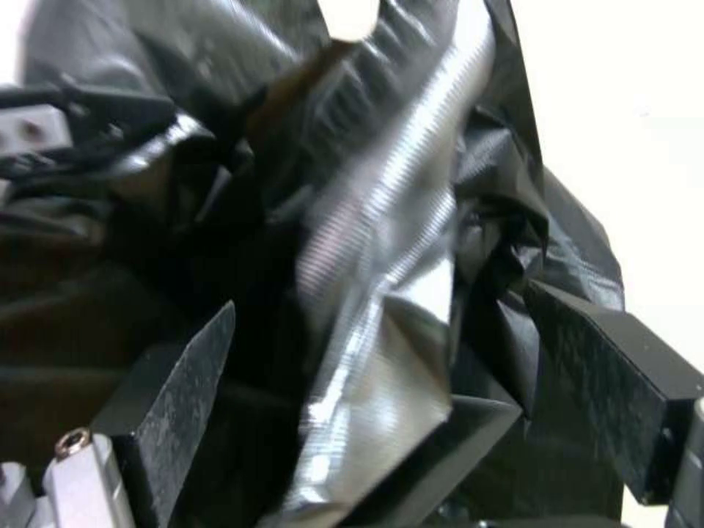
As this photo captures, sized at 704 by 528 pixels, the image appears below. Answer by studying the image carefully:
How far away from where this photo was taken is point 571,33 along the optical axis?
0.222m

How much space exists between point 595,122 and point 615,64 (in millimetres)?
27

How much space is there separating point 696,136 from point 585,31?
0.079 meters

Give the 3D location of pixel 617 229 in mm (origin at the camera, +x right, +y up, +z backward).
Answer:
(169, 16, -223)

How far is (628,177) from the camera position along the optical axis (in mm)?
219

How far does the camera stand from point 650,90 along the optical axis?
0.213 metres

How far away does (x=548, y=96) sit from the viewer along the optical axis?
0.230m

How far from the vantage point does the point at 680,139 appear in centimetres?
21.0

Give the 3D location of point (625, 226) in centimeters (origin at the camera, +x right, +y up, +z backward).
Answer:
(17.3, 1.8, -22.2)

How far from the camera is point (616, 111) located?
0.219 meters

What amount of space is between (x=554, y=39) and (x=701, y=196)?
0.368 feet

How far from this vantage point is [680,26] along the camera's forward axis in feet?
0.675

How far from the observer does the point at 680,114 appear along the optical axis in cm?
20.9

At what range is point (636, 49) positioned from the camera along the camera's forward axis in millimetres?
213

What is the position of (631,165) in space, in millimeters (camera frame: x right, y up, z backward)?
(174, 46, -218)
